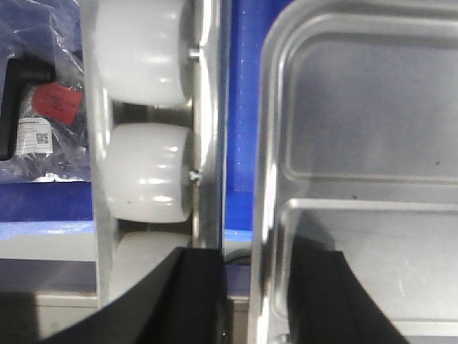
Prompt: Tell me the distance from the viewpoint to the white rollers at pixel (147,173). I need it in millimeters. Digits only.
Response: 123

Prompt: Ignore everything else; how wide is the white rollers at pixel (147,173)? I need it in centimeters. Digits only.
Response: 2.6

